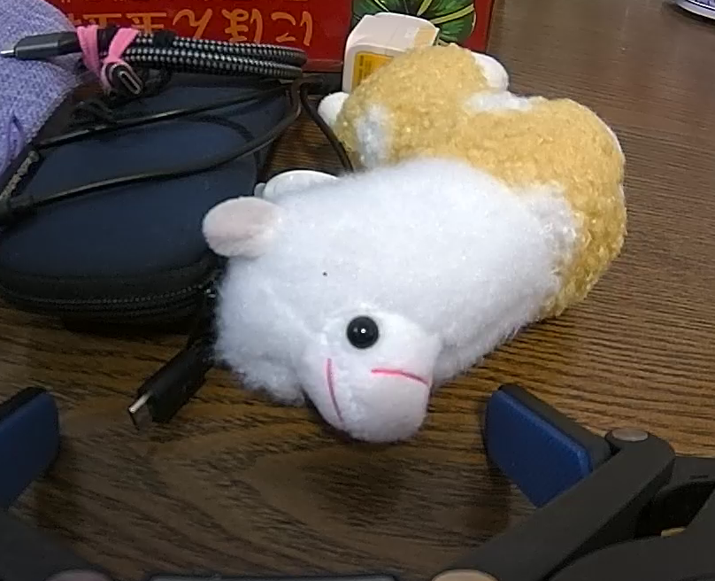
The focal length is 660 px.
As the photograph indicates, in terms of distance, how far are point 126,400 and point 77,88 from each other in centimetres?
11.2

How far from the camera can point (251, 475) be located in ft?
0.470

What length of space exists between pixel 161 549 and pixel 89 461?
0.029 metres

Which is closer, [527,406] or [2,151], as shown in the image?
[527,406]

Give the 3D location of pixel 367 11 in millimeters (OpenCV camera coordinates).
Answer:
(7, -123, 273)

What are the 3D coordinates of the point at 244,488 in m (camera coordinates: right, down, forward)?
(-0.024, 0.044, 0.140)

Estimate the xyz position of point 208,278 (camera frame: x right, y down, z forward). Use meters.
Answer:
(-0.034, -0.003, 0.150)

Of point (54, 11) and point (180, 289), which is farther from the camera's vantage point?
point (54, 11)

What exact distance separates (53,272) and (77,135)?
5.6cm

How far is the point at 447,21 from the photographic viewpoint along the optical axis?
0.915 feet

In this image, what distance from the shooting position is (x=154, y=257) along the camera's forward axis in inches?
5.74

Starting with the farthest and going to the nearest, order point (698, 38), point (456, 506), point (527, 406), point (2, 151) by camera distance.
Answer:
point (698, 38) > point (2, 151) > point (456, 506) > point (527, 406)

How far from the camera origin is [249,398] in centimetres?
15.9

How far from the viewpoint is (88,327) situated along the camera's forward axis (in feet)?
0.557

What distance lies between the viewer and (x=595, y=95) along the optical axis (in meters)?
0.309

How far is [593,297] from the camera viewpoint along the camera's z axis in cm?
19.6

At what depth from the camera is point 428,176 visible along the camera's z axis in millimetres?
134

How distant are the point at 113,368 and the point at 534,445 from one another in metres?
0.106

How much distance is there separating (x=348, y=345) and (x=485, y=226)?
0.121ft

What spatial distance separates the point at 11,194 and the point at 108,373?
0.198 feet

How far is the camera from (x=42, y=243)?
147mm

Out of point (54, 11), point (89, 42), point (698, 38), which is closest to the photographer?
point (89, 42)

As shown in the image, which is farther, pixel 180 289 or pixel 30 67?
pixel 30 67
